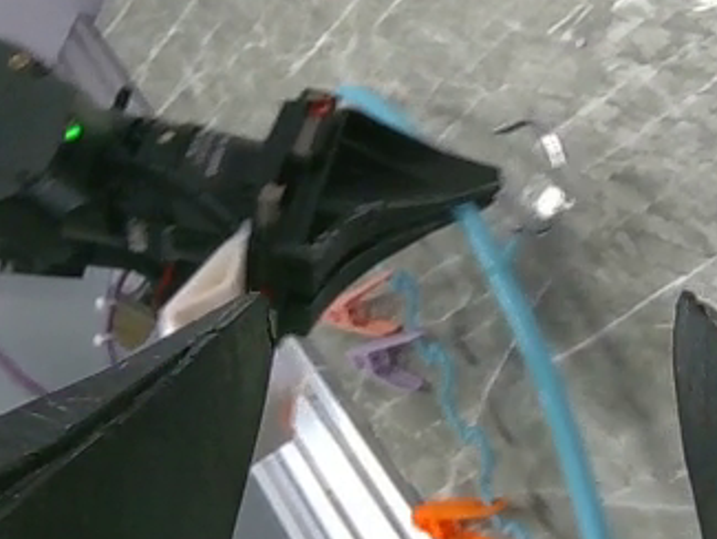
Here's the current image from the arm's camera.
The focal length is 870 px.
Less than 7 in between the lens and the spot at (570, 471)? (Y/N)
N.

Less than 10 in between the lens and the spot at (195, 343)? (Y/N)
Y.

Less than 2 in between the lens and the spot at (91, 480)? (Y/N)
N.

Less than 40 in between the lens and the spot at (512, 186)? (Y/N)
Y.

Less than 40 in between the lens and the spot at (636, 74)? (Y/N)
Y.

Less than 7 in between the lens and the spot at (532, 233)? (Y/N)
N.

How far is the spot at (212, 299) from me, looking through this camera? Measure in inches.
13.0 in.

